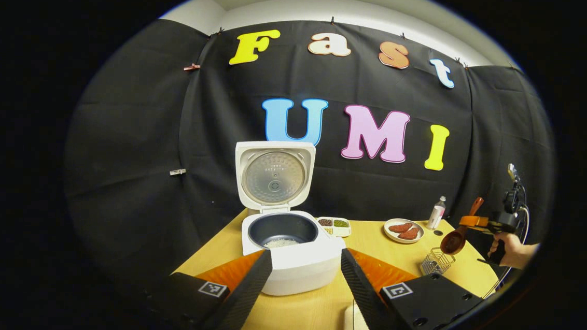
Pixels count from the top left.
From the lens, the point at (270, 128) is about 31.1 inches away.
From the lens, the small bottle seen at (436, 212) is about 21.4 inches away.
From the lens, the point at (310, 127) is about 30.3 inches away.
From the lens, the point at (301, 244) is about 12.6 inches away.
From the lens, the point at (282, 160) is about 18.7 inches away.
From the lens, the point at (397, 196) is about 29.1 inches away.
